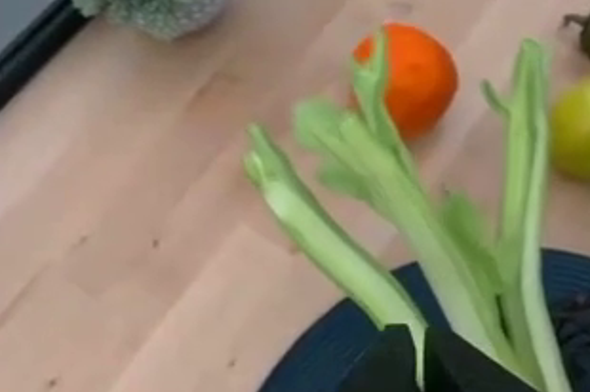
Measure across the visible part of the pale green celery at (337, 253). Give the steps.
Physical size: about 1.9 cm
Opposite edges: (320, 269), (354, 239)
Size in the image = sqrt((354 - 320)^2 + (269 - 239)^2) = 45 px
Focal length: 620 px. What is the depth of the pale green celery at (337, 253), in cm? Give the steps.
Depth = focal length * physical size / size in the image = 620 * 1.9 / 45 = 26.2 cm
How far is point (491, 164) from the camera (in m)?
0.447
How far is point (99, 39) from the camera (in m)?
0.483
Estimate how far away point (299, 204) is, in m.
0.254
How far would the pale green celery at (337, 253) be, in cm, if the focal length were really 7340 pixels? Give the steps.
Depth = focal length * physical size / size in the image = 7340 * 1.9 / 45 = 309.9 cm
